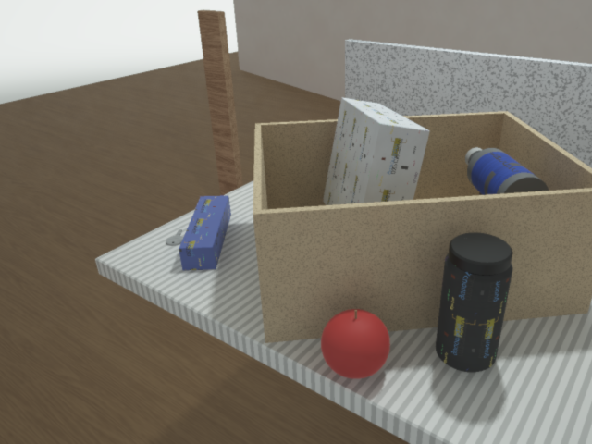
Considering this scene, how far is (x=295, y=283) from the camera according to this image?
56.8 centimetres

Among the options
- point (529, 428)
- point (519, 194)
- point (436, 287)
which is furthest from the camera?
point (436, 287)

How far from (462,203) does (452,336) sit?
0.456ft

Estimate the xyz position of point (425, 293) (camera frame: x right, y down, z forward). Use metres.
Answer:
(0.149, 0.083, 0.586)

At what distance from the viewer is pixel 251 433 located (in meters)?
1.457

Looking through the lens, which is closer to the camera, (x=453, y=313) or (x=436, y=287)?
(x=453, y=313)

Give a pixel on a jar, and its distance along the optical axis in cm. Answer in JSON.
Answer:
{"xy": [473, 301], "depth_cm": 49.4}

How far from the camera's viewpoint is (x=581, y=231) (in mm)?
559

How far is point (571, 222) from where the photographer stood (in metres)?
0.553

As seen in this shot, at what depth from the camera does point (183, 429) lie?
1485 millimetres

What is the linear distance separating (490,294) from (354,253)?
0.480 ft

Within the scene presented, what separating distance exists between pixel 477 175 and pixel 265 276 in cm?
30.9

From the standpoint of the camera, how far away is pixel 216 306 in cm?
67.2

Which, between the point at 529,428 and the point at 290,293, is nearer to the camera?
the point at 529,428

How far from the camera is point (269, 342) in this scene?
60.5 cm

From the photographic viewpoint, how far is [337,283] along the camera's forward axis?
57.1 centimetres

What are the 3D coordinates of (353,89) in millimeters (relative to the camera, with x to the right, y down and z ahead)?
(134, -308, 1189)

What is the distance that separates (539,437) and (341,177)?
1.301 ft

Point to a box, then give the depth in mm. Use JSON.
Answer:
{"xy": [374, 155], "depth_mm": 579}
